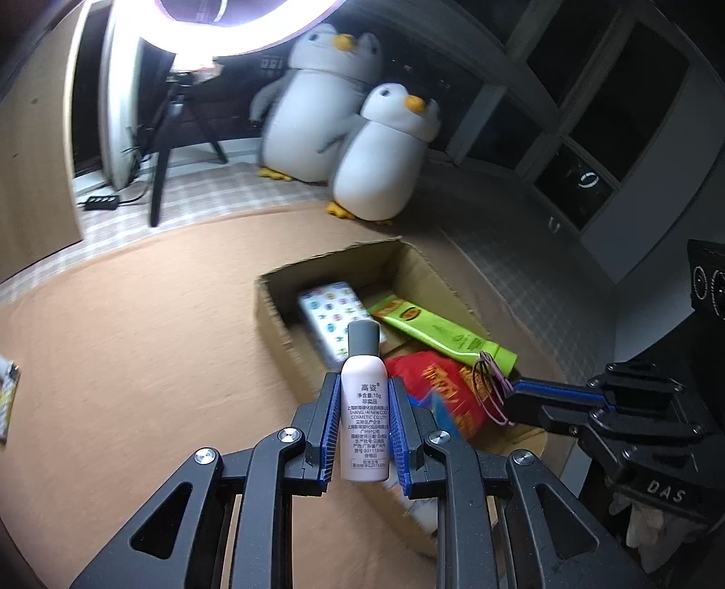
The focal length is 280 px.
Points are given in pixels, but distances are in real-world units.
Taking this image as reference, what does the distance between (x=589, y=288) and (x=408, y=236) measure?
82.3 cm

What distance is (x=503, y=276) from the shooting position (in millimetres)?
532

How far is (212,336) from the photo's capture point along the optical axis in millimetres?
256

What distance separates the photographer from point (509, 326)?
1.421 ft

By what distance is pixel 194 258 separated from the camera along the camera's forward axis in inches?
11.80

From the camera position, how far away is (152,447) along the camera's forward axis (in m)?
0.17

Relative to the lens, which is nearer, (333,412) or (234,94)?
(333,412)

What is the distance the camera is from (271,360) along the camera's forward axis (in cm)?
26.6

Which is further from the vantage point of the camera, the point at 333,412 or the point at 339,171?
the point at 339,171

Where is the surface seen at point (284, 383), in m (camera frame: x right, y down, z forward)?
(-0.075, 0.074, 0.257)

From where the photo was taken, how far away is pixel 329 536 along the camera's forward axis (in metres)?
0.18

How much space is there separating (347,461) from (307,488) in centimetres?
3.7

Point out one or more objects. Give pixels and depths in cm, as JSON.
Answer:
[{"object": "small pale pink bottle", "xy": [365, 426], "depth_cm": 10.3}, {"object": "open cardboard box", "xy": [272, 313], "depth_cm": 21.7}]

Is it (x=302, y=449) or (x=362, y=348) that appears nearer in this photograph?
(x=302, y=449)

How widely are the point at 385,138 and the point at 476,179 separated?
0.72 m

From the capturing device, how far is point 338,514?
0.20 m

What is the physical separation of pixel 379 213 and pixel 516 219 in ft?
2.12

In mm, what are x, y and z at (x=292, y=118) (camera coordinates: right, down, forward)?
(-116, -317, 377)
